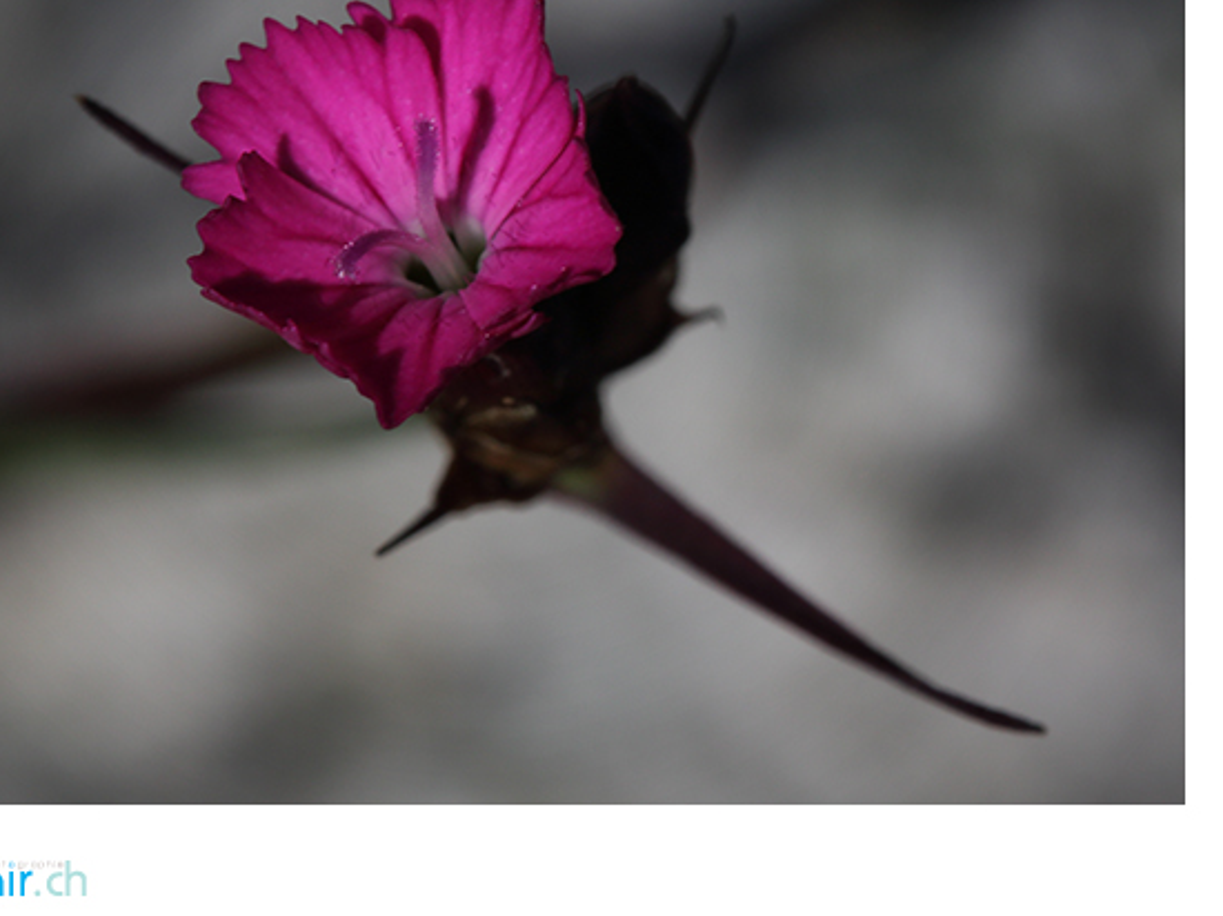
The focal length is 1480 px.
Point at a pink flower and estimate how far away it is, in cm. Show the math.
Position in the image: (401, 187)
Opposite edges: (259, 321), (543, 50)
Size in pixels = sqrt((543 - 259)**2 + (321 - 50)**2) = 393 px
Physical size ~ 1.9 cm
Depth = focal length * physical size / size in pixels = 1480 * 1.9 / 393 = 7.2 cm
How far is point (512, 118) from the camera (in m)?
0.070
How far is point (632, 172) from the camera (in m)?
0.077
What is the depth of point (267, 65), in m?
0.073
